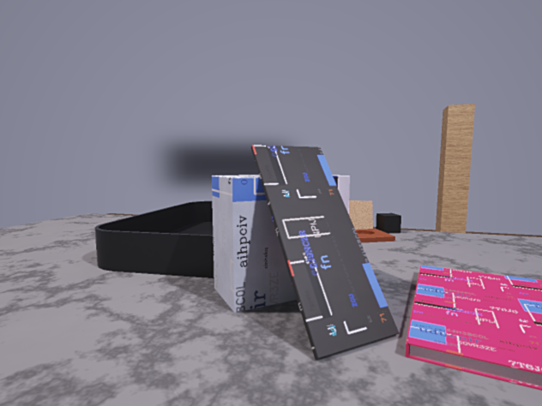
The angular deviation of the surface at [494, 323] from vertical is 90°.
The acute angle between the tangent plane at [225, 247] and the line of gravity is 0°.
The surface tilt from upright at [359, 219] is 23°.
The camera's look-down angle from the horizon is 7°.
